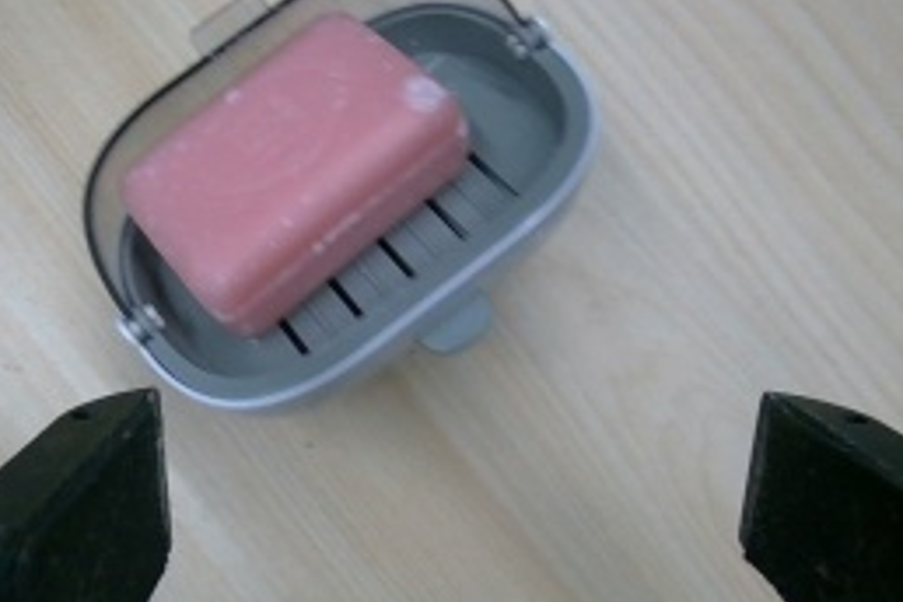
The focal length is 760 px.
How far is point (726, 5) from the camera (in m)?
0.245
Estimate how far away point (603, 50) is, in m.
0.243
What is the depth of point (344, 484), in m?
0.235
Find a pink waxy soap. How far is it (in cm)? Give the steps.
Location: (285, 176)
Edges: (176, 268), (419, 67)
Size in the image = sqrt((419 - 176)^2 + (268 - 67)^2) = 315 px
Physical size: about 7.5 cm
Depth = focal length * physical size / size in the image = 760 * 7.5 / 315 = 18.1 cm
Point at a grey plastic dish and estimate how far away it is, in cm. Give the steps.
Location: (414, 295)
Edges: (142, 349), (549, 39)
Size in the image = sqrt((549 - 142)^2 + (349 - 39)^2) = 512 px
Physical size: about 12.9 cm
Depth = focal length * physical size / size in the image = 760 * 12.9 / 512 = 19.1 cm
